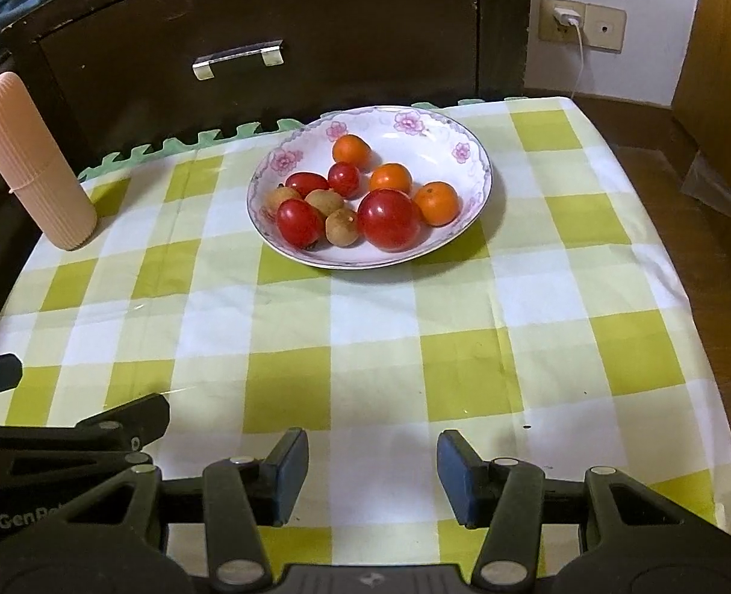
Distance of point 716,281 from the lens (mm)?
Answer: 598 millimetres.
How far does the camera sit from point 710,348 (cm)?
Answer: 52.8 centimetres.
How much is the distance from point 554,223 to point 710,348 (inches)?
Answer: 17.7 inches.
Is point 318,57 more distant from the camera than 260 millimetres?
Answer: Yep.
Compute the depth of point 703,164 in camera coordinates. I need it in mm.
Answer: 657 millimetres.
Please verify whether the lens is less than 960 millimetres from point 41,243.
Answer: Yep.
